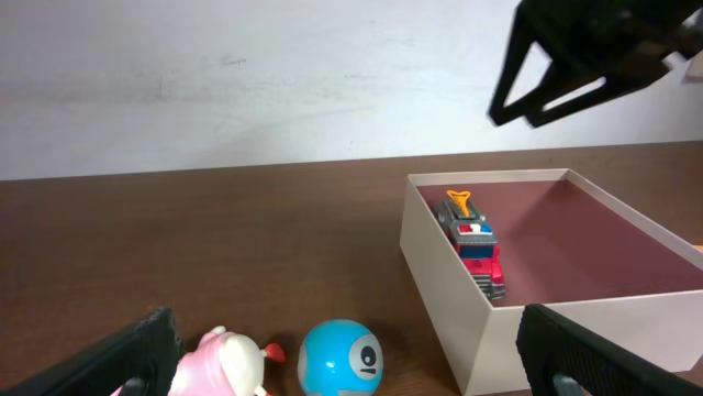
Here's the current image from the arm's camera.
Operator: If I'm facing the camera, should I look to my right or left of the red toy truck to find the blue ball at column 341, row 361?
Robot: right
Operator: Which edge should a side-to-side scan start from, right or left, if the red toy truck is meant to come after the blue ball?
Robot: left
